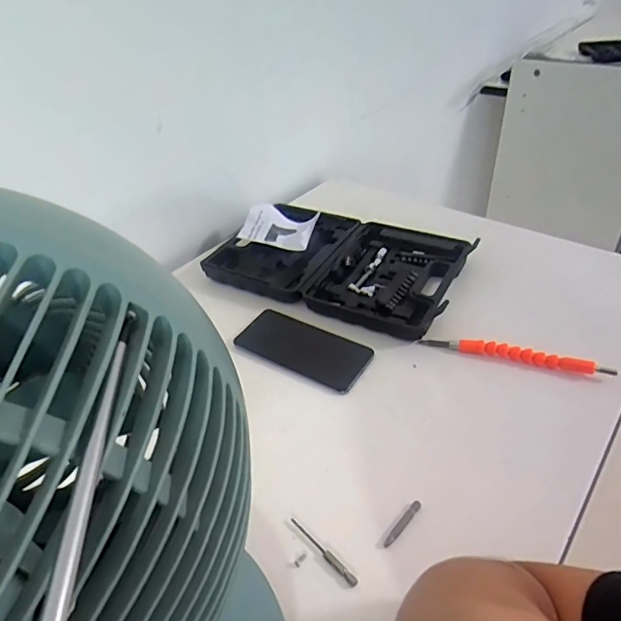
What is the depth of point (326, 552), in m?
0.392
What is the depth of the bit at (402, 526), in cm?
40.7
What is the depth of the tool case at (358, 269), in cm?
68.4
